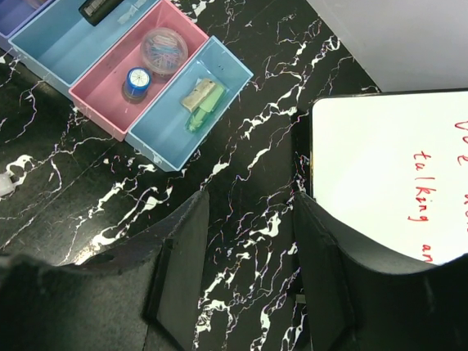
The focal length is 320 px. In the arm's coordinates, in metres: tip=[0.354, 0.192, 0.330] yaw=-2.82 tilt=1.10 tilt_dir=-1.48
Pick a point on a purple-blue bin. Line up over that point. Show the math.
Purple-blue bin: pixel (10, 13)
Spot straight below the gripper: (157, 210)
Offset right in the image ≈ -0.189 m
Offset up in the image ≈ 0.238 m
Image right, in the arm's axes = (cos(yaw), sin(yaw)) = (cos(-2.82), sin(-2.82)) = (-0.949, -0.316)
Image up, in the arm's axes = (-sin(yaw), cos(yaw)) = (0.316, -0.949)
Move = offset right × image right + offset up × image up = -0.189 × (-0.949, -0.316) + 0.238 × (0.316, -0.949) = (0.255, -0.166) m
New position = tip + move = (0.354, 0.192) + (0.255, -0.166) = (0.609, 0.026) m
Length of the move = √(0.255² + (-0.166)²) = 0.304 m
Lined up before the move (within 0.02 m)? 0.304 ≥ 0.02, so no
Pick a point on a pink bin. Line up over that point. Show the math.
Pink bin: pixel (97, 92)
Spot straight below the gripper: (157, 210)
Offset right in the image ≈ -0.086 m
Offset up in the image ≈ 0.151 m
Image right, in the arm's axes = (cos(yaw), sin(yaw)) = (cos(-2.82), sin(-2.82)) = (-0.949, -0.316)
Image up, in the arm's axes = (-sin(yaw), cos(yaw)) = (0.316, -0.949)
Move = offset right × image right + offset up × image up = -0.086 × (-0.949, -0.316) + 0.151 × (0.316, -0.949) = (0.129, -0.116) m
New position = tip + move = (0.354, 0.192) + (0.129, -0.116) = (0.483, 0.076) m
Length of the move = √(0.129² + (-0.116)²) = 0.173 m
Lined up before the move (within 0.02 m)? 0.173 ≥ 0.02, so no
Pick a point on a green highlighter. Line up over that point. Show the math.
Green highlighter: pixel (199, 117)
Spot straight below the gripper: (157, 210)
Offset right in the image ≈ 0.049 m
Offset up in the image ≈ 0.132 m
Image right, in the arm's axes = (cos(yaw), sin(yaw)) = (cos(-2.82), sin(-2.82)) = (-0.949, -0.316)
Image up, in the arm's axes = (-sin(yaw), cos(yaw)) = (0.316, -0.949)
Move = offset right × image right + offset up × image up = 0.049 × (-0.949, -0.316) + 0.132 × (0.316, -0.949) = (-0.005, -0.141) m
New position = tip + move = (0.354, 0.192) + (-0.005, -0.141) = (0.349, 0.051) m
Length of the move = √((-0.005)² + (-0.141)²) = 0.141 m
Lined up before the move (within 0.02 m)? 0.141 ≥ 0.02, so no
